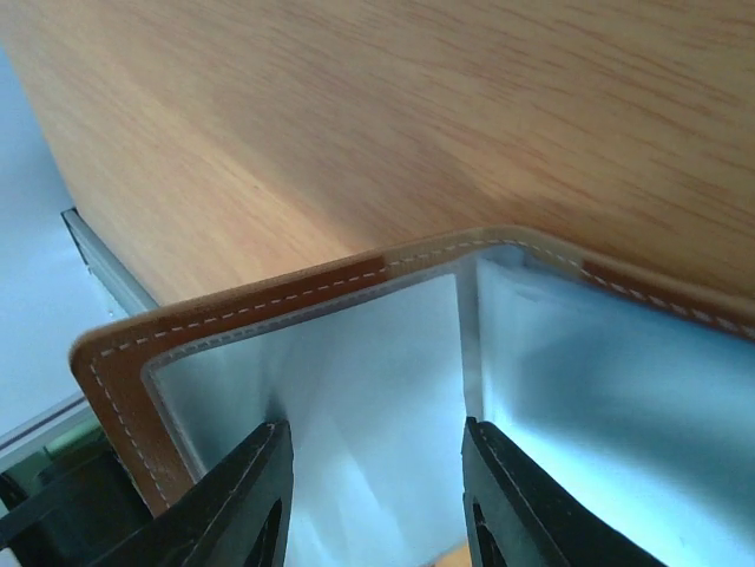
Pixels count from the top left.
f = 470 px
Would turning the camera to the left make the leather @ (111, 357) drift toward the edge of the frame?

no

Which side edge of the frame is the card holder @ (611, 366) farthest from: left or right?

left

